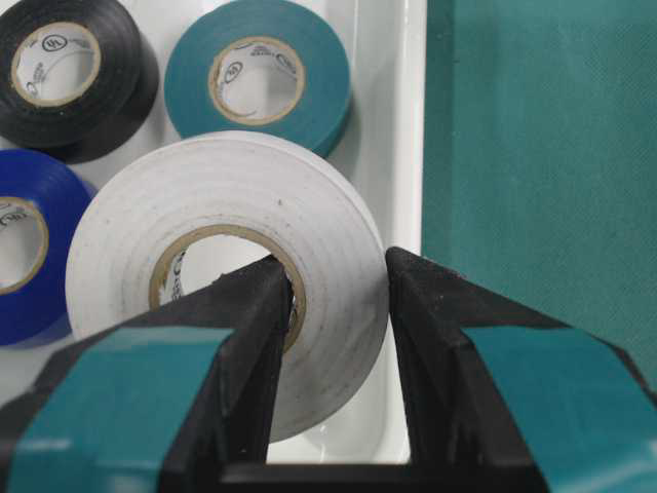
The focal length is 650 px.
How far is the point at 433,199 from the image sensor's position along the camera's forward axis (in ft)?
0.83

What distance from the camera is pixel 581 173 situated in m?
0.25

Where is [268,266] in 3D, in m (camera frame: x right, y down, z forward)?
(-0.011, 0.005, 0.140)

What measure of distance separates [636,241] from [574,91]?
0.212 feet

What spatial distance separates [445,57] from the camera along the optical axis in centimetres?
26.8

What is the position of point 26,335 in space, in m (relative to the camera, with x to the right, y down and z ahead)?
(-0.106, 0.034, 0.237)

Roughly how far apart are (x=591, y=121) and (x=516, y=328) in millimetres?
184

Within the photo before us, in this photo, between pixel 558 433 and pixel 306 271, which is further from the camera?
pixel 306 271

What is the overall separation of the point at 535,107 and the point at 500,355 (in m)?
0.19

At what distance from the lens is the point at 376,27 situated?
0.26 m

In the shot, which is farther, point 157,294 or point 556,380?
point 157,294

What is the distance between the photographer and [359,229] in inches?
5.18

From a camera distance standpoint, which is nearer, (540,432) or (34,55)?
(540,432)

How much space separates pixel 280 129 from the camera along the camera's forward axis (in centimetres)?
24.5

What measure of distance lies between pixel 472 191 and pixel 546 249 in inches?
1.39

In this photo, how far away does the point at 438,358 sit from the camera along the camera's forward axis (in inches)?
4.06

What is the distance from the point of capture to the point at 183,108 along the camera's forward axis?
0.25m
